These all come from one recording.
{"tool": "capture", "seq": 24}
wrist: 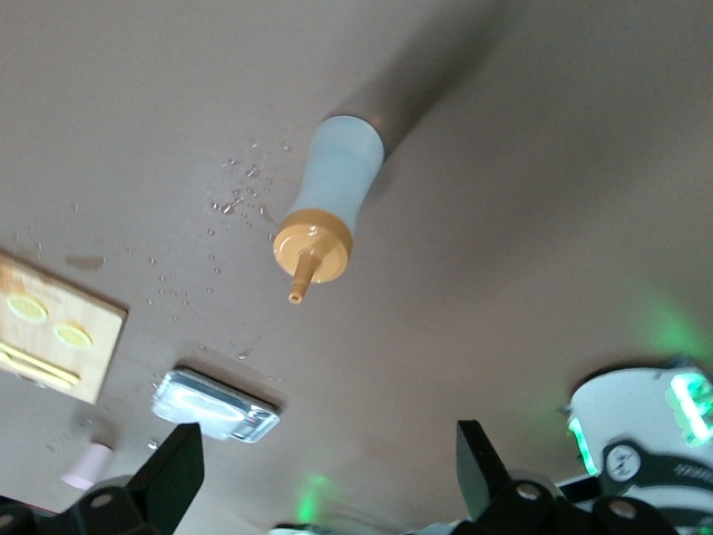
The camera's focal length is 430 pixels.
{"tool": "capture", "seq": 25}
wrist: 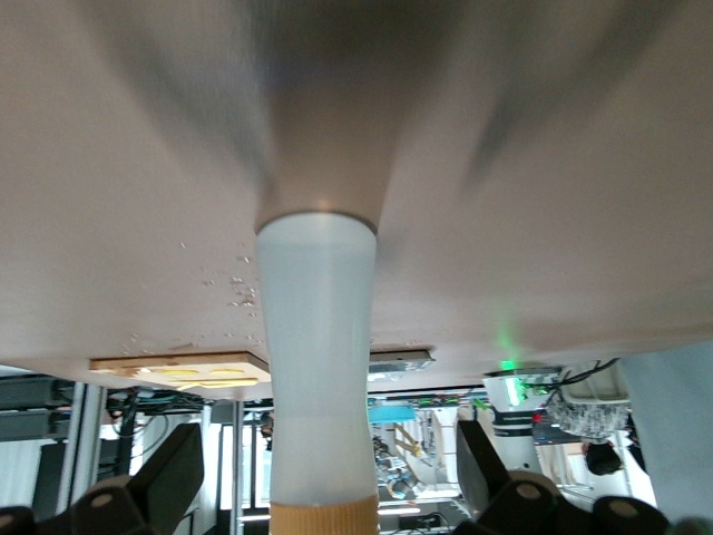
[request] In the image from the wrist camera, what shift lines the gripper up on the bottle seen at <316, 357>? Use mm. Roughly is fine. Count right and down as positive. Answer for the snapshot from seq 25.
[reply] -9, -12
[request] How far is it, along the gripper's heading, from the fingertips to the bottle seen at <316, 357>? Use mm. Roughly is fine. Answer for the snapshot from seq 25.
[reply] 47
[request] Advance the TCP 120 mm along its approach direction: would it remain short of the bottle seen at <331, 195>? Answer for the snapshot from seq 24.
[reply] Yes
